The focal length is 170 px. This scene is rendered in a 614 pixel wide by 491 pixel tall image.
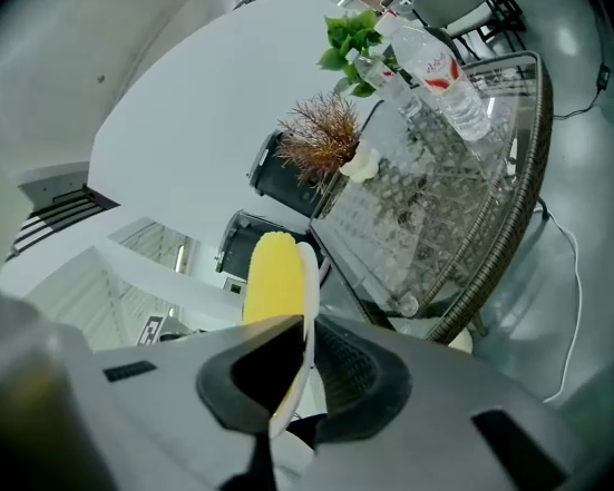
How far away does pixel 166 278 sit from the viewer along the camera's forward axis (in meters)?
1.44

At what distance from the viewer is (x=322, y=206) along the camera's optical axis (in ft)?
2.29

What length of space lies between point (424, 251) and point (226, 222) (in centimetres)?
221.8

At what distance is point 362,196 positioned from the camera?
18.29 inches

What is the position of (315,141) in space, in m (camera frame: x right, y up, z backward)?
(0.019, 0.239, -0.350)

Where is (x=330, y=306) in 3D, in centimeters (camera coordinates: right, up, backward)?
(20.8, -55.5, -147.4)

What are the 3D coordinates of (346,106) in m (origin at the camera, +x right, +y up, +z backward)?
(0.091, 0.330, -0.322)

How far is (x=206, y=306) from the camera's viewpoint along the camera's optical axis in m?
1.52

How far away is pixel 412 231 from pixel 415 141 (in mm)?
242

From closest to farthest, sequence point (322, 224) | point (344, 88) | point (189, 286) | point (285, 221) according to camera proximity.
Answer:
point (344, 88) < point (322, 224) < point (189, 286) < point (285, 221)

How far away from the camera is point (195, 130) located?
4.852 feet

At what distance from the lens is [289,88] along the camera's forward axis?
1.39 metres

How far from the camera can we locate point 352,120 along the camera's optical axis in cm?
32.5

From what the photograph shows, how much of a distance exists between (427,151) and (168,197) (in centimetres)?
259.9

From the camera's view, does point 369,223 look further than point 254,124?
No

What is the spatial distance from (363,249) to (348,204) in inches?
7.94

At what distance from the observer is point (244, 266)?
1.56 metres

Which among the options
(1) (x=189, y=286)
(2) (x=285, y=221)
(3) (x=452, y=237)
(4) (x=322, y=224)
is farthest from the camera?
(2) (x=285, y=221)

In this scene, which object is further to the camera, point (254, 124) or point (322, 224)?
point (254, 124)

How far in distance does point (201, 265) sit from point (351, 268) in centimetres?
513.8

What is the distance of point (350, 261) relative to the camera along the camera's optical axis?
0.41 m

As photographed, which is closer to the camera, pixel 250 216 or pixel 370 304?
pixel 370 304

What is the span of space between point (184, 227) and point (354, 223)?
7.949 feet
